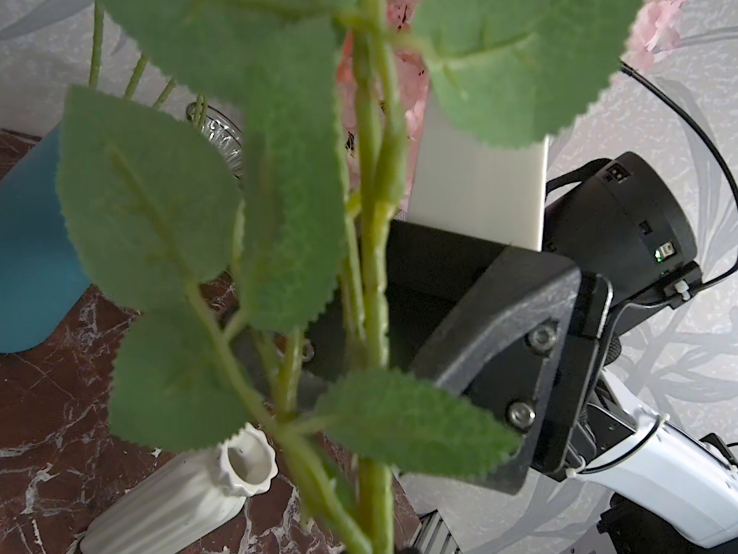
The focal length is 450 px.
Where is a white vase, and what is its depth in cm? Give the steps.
Location: (195, 493)
Endpoints: (154, 471), (196, 539)
Span in pixels = sqrt((196 - 154)**2 + (539 - 471)**2) = 80 px
Real span ~ 5.7 cm
Depth = focal length * real span / span in pixels = 450 * 5.7 / 80 = 32.1 cm
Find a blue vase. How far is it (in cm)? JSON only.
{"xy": [3, 283], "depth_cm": 34.7}
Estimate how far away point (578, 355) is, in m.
0.141
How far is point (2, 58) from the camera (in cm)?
48.5
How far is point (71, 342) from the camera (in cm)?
46.0
